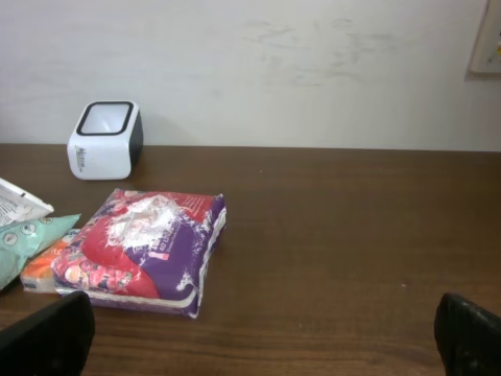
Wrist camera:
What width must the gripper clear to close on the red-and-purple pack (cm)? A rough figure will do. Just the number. 12
